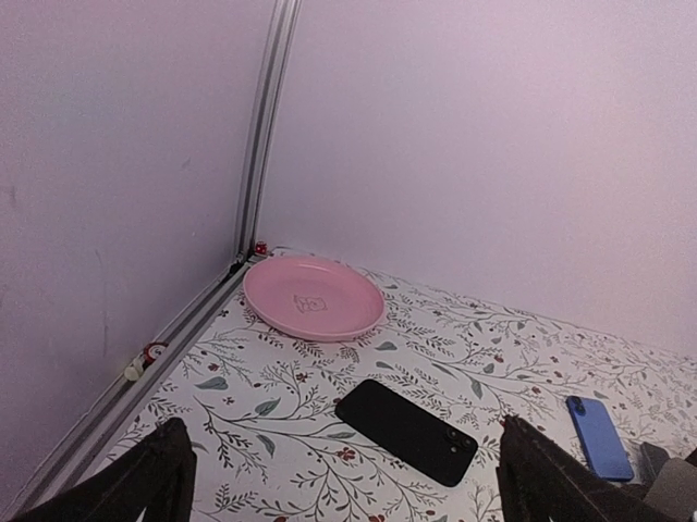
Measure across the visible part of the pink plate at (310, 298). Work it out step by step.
Actual size ≈ 19.4 cm
Opposite edges: (246, 299), (382, 299)
Size in pixels = 382 - 246 = 136 px
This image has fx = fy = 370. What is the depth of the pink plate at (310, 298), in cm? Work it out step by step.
Depth = focal length · actual size / size in pixels = 370 · 19.4 / 136 = 52.8 cm
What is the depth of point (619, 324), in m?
0.62
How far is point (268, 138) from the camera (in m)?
0.59
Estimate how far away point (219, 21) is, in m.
0.37
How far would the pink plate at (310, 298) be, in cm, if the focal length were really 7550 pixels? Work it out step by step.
Depth = focal length · actual size / size in pixels = 7550 · 19.4 / 136 = 1077.0 cm
